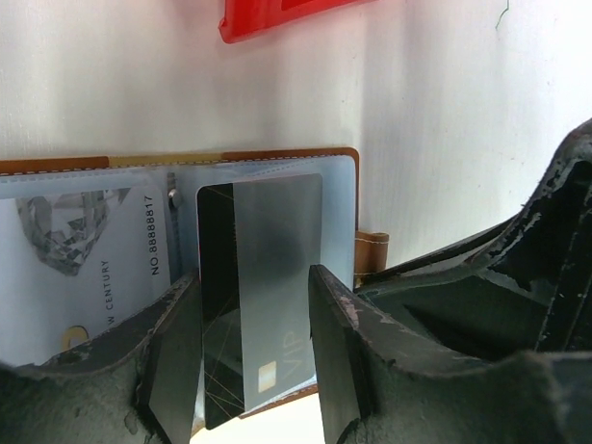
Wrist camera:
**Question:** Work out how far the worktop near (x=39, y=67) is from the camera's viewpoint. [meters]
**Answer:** 0.114

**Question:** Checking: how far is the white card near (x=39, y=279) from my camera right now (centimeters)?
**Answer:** 9.6

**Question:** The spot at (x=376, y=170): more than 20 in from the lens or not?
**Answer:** nope

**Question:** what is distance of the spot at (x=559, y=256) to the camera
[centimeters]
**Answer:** 8.8

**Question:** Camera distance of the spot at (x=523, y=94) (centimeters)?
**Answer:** 21.6

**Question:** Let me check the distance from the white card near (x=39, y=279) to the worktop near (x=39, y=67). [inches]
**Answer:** 2.5

